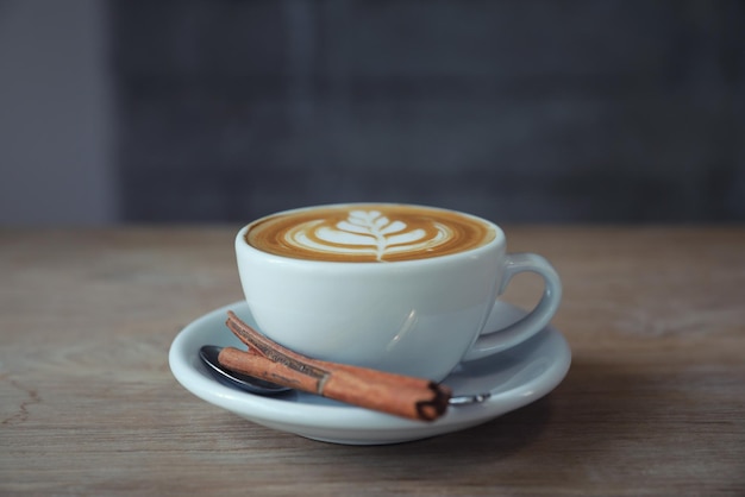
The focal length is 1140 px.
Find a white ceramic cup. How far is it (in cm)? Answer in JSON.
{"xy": [393, 303], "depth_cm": 43.8}
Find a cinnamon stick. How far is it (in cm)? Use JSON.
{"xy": [335, 378], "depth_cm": 42.4}
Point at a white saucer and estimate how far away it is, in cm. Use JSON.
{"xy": [362, 423], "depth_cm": 40.3}
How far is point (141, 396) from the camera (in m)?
0.499
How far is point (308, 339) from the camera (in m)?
0.455
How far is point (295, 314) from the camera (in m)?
0.452
